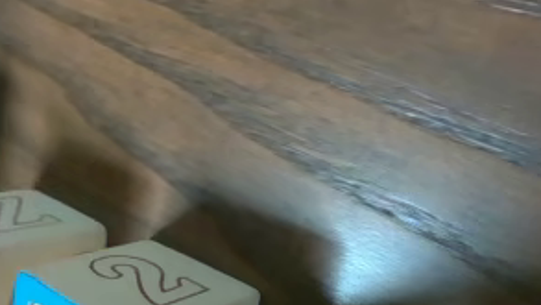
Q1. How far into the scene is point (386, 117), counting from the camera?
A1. 9.0 cm

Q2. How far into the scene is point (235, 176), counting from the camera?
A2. 10.6 cm

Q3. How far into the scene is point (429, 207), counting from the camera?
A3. 8.7 cm

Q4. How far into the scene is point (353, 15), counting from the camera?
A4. 9.2 cm

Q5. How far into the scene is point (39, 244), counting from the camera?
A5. 11.1 cm

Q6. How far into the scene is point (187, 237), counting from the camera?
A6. 11.3 cm

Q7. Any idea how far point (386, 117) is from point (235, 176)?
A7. 3.0 cm

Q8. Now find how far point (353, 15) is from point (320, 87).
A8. 1.2 cm

